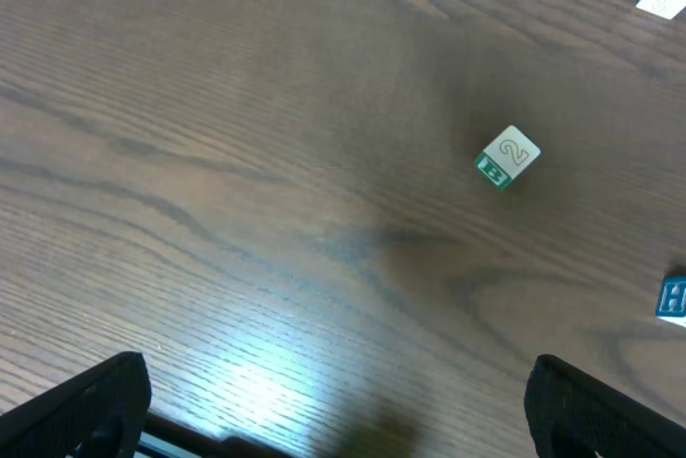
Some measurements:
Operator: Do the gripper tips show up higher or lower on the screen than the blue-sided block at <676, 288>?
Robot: lower
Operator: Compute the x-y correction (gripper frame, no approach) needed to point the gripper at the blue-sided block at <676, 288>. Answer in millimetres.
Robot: right: 243 mm, down: 91 mm
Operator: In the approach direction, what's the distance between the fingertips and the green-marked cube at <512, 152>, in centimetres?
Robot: about 22.0 cm
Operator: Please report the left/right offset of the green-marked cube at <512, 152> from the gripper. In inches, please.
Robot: right: 5.1 in
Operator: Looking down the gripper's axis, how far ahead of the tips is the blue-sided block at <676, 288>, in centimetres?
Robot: about 17.0 cm
